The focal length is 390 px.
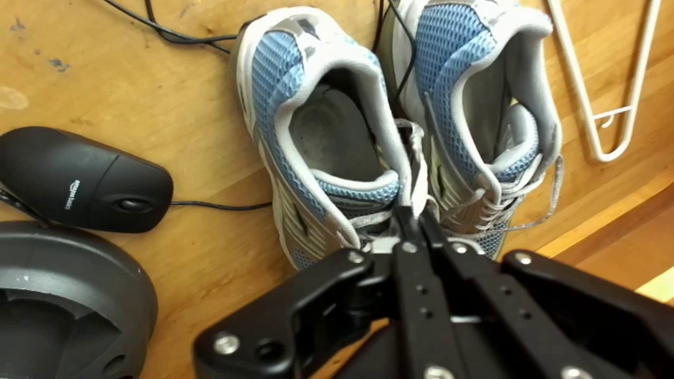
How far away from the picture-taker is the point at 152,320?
1.057ft

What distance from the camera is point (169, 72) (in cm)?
25.7

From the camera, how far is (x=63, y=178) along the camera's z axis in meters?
0.241

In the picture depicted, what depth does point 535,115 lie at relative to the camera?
0.255 m

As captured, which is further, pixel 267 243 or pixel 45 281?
pixel 267 243

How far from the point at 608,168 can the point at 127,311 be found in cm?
50.1

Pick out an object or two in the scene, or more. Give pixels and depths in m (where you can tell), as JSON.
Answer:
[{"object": "black mouse", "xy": [79, 178], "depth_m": 0.243}, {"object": "pale shoelace", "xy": [420, 190]}]

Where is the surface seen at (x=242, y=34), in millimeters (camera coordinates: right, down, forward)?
(-60, -96, 236)

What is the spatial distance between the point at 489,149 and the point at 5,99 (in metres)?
0.340

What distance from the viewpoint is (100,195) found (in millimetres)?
250

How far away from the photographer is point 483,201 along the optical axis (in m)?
0.263

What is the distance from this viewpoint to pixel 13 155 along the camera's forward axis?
0.769 feet

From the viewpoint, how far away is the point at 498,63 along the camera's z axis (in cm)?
27.3

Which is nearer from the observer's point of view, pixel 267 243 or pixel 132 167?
pixel 132 167

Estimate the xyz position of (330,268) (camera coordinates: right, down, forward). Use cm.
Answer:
(-0.3, 2.3, 11.5)

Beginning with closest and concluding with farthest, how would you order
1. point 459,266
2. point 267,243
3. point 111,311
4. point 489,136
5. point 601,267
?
point 459,266, point 111,311, point 489,136, point 267,243, point 601,267

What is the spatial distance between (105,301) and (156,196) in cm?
7.8

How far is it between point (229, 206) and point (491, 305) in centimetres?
25.7
